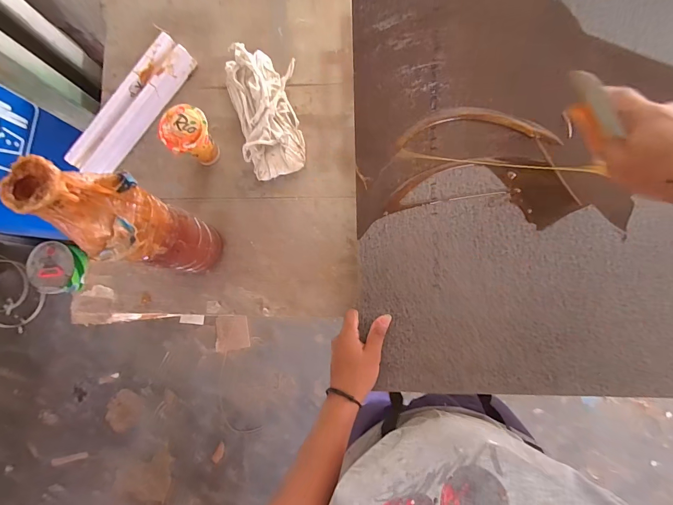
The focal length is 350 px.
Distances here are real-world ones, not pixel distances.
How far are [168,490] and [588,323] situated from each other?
155.1 centimetres

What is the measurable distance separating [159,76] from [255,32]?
0.184m

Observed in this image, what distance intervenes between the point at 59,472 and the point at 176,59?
1727 mm

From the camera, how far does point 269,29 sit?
24.40 inches

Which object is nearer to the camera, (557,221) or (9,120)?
(557,221)

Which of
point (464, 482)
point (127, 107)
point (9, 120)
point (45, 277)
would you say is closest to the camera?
point (464, 482)

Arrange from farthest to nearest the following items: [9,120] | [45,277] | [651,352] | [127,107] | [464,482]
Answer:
[45,277] → [9,120] → [127,107] → [651,352] → [464,482]

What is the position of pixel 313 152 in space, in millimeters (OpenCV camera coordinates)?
(-40, -171, 595)

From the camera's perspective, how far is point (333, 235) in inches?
22.86

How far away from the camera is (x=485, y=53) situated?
0.502m

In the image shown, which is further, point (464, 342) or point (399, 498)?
point (464, 342)

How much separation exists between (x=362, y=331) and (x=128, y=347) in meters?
1.310

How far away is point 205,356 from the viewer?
4.543 feet

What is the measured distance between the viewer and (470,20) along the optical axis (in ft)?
1.619

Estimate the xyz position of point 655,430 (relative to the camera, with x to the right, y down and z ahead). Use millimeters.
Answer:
(1135, 634, 1243)

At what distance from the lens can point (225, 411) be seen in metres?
1.368

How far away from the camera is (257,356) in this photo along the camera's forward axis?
1382mm

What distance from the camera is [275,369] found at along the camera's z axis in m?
1.378

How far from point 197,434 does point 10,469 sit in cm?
81.7

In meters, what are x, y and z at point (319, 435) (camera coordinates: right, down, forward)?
(-0.021, 0.223, 0.426)

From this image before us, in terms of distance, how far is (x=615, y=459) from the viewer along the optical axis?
4.114ft

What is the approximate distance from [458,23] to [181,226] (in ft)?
1.554

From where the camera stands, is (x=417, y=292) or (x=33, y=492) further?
(x=33, y=492)
